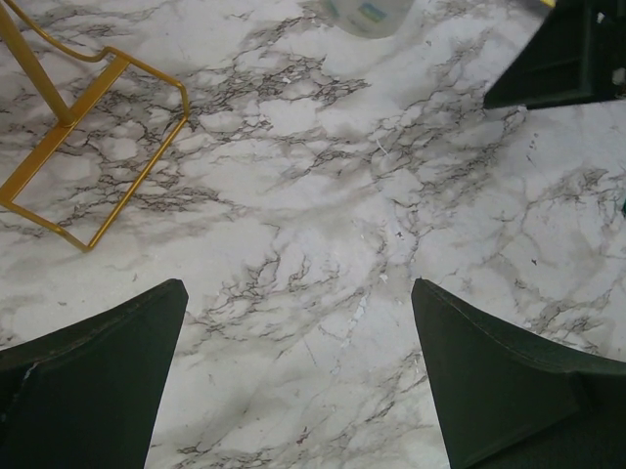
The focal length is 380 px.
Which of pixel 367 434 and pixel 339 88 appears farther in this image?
pixel 339 88

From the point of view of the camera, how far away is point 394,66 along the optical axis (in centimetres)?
43.0

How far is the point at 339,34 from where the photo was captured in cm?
42.5

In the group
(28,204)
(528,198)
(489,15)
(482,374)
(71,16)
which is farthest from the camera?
(489,15)

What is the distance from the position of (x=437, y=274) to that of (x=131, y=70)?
353mm

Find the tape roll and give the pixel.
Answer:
(367, 12)

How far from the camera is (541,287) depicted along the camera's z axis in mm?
396

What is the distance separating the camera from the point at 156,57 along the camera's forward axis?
0.37 meters

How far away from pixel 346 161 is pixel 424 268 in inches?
5.14

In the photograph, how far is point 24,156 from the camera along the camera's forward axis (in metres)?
0.32

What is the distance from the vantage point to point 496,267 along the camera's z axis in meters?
0.39

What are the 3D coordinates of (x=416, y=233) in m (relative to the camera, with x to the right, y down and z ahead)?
(0.099, -0.006, 0.381)

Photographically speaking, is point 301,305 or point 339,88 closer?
point 301,305

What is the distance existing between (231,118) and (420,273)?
236 millimetres

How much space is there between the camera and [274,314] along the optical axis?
0.33 m

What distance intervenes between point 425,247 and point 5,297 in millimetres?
360

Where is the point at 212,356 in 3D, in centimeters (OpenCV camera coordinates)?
(-8.5, 9.5, 31.2)

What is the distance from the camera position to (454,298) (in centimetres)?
12.0
